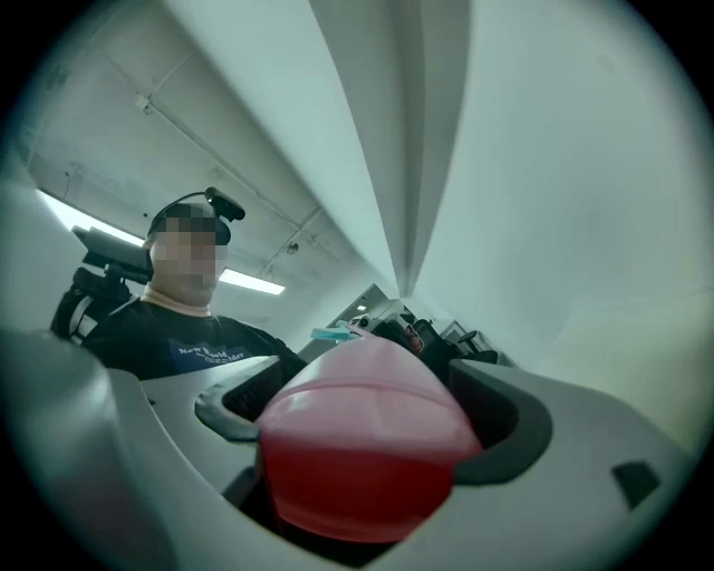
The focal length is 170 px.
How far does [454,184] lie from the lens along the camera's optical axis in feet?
1.309

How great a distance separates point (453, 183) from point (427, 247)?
0.505 meters

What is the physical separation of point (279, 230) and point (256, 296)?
5.357 ft

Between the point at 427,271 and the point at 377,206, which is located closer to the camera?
the point at 377,206

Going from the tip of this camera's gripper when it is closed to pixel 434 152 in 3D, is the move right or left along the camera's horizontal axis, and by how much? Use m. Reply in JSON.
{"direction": "right", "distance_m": 0.188}

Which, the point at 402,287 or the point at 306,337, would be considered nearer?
the point at 402,287

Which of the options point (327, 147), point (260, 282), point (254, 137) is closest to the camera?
point (327, 147)

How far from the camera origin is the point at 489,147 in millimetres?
234

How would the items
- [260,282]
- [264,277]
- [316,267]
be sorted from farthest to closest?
1. [316,267]
2. [264,277]
3. [260,282]

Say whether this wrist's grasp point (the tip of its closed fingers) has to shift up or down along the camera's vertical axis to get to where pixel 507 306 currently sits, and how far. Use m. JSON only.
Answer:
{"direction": "down", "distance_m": 0.058}

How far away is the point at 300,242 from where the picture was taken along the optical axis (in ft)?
8.714

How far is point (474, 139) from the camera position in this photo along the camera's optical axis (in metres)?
0.247

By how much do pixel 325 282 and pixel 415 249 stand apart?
9.717 ft

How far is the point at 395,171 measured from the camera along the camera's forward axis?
0.473 metres

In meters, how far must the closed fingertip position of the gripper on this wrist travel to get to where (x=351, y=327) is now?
0.240

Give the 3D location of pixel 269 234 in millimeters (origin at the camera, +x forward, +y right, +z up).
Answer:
(2253, -1404, 671)

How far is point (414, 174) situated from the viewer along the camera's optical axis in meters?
0.502

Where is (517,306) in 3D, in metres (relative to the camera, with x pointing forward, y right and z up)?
(0.530, 0.597, -0.102)

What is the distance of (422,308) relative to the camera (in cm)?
302.4

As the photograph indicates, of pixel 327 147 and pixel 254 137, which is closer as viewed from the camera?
pixel 327 147

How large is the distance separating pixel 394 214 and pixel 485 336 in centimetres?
114.0

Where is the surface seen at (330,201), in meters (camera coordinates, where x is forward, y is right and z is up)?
(1.218, -0.263, 0.607)

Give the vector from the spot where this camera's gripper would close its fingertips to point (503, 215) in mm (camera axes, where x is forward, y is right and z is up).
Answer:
(227, 348, 212)

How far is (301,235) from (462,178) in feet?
8.100

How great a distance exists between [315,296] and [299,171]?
288.0 cm

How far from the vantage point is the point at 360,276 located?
3559 mm

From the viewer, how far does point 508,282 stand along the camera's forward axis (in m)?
0.500
